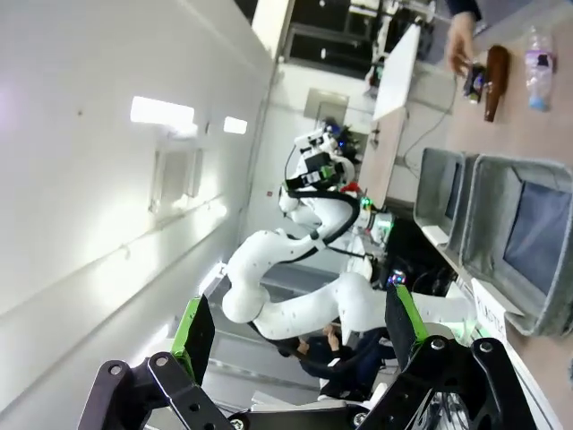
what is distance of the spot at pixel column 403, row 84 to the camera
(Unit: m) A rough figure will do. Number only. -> 2.0
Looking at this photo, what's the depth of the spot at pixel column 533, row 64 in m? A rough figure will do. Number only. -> 0.5
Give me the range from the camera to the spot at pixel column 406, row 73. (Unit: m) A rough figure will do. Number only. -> 1.9
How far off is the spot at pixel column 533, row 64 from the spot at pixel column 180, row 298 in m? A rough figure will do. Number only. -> 4.6
